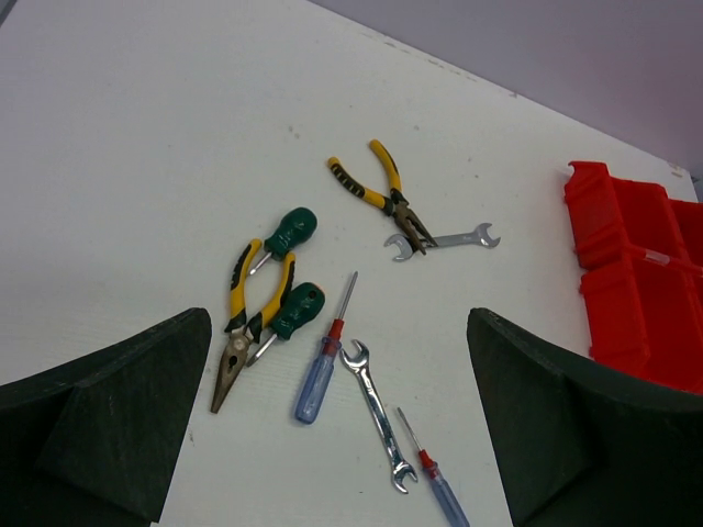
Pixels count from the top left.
If the small screwdriver at pixel (x=439, y=494) were pushed directly away from the blue screwdriver at pixel (x=316, y=379), would it move to the right or left in the image?
[A] left
[B] right

B

Looking from the camera, where would a wedge on the wrench at pixel (x=445, y=238) stop it from drifting sideways into the blue screwdriver at pixel (x=316, y=379), right or left?
[A] right
[B] left

B

If this photo were flipped upside down, would the small screwdriver at pixel (x=439, y=494) appear below the wrench at pixel (x=445, y=238)?
[A] no
[B] yes

A

To keep clear of the small screwdriver at pixel (x=439, y=494), which way should the gripper head, left or right, from the camera's view?
[A] right
[B] left

B

